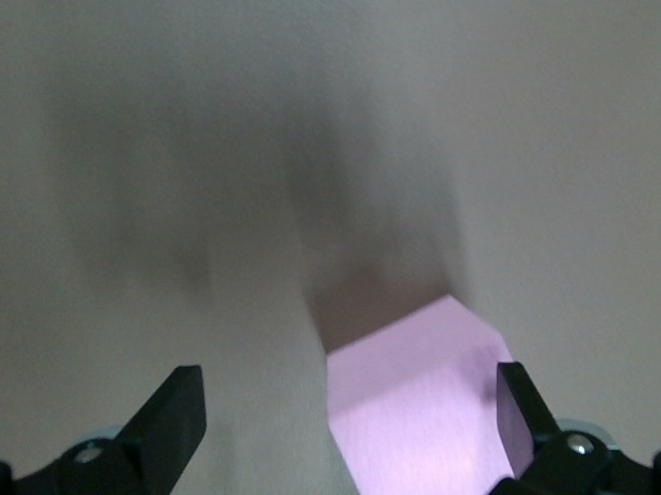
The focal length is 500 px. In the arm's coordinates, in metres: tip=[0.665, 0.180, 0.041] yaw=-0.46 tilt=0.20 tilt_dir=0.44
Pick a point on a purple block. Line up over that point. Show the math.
Purple block: pixel (411, 389)
Where the gripper would land: (343, 335)
Offset right in the image ≈ 0.017 m
Offset up in the image ≈ -0.002 m
Image right, in the arm's axes = (cos(yaw), sin(yaw)) = (cos(-0.46), sin(-0.46)) = (0.896, -0.444)
Image up, in the arm's axes = (-sin(yaw), cos(yaw)) = (0.444, 0.896)
Move = offset right × image right + offset up × image up = 0.017 × (0.896, -0.444) + (-0.002) × (0.444, 0.896) = (0.014, -0.009) m
Goal = tip + move = (0.665, 0.180) + (0.014, -0.009) = (0.679, 0.171) m
Distance to move = √(0.014² + (-0.009)²) = 0.017 m
Lined up already (within 0.02 m)? 0.017 < 0.02, so yes
